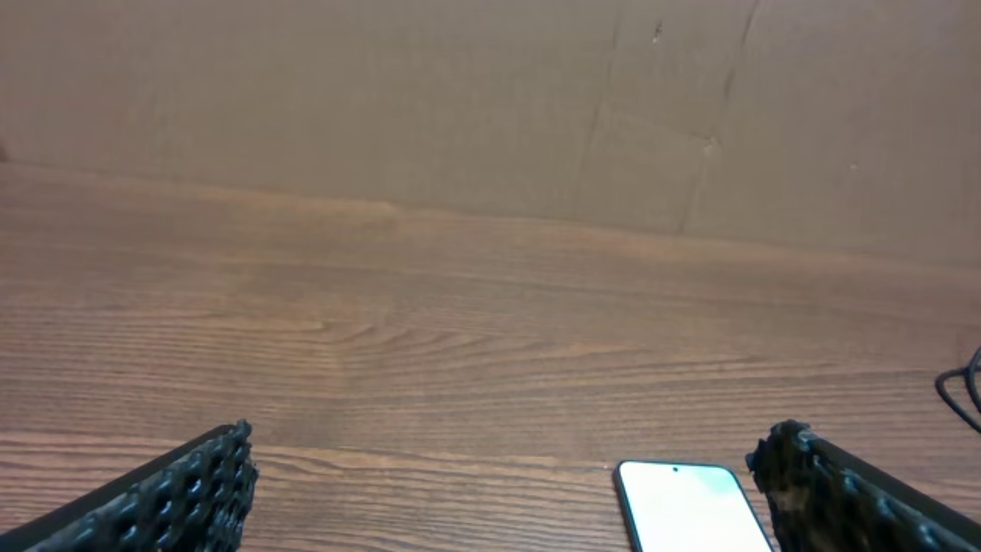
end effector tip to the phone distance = 23.8cm
